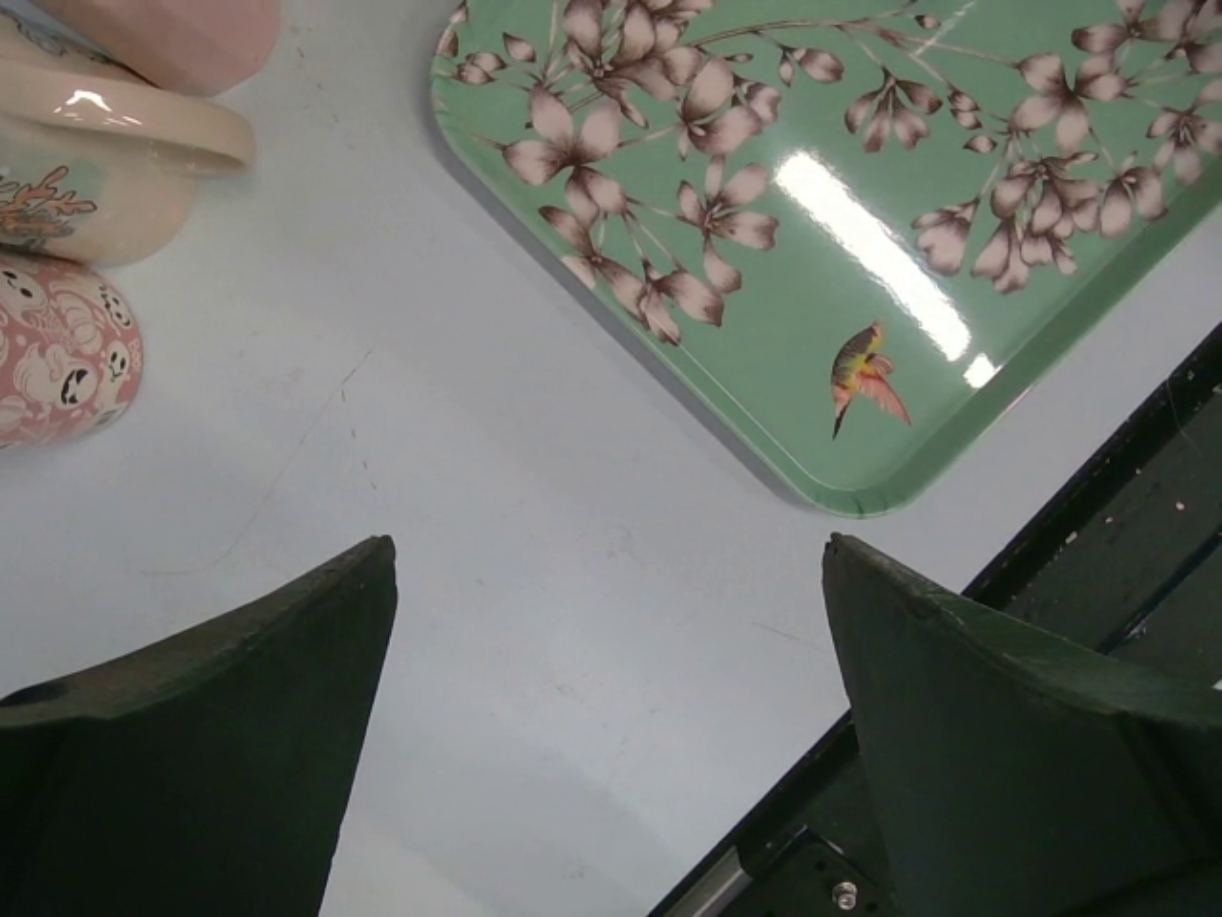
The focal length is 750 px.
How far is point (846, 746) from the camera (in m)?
0.404
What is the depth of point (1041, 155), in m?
0.351
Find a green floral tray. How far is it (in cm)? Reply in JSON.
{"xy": [860, 211], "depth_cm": 35.3}
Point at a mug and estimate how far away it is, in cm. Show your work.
Location: (69, 339)
Edges: (71, 262), (71, 434)
Size in the image = 434 - 262 = 172 px
Real size ≈ 7.7 cm
Distance from the camera = focal length · real size / size in the image = 750 · 7.7 / 172 = 33.6 cm
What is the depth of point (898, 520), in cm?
38.4
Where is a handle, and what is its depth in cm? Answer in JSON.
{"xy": [214, 134], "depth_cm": 29.2}
